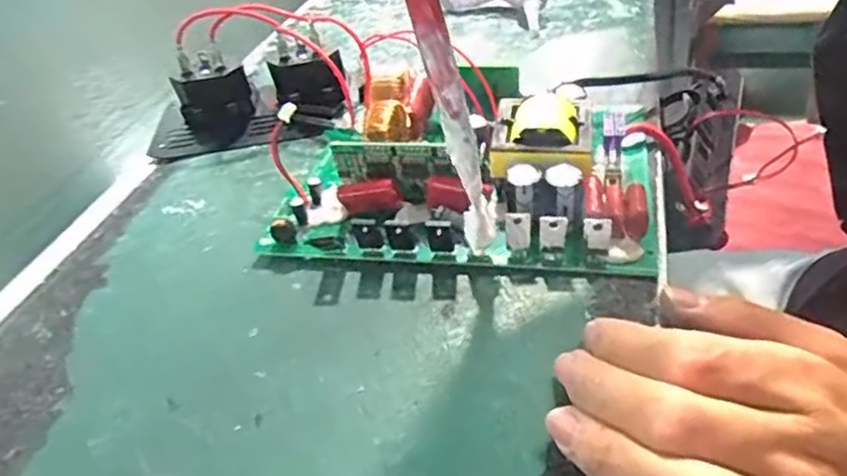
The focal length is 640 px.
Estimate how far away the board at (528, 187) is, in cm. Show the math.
Edge pixels: (258, 241), (665, 264)
Physical size ≈ 19.3 cm
Size in pixels = √((665 − 258)² + (264 − 241)²) = 408 px
Distance = focal length × physical size / size in pixels = 640 × 19.3 / 408 = 30.3 cm
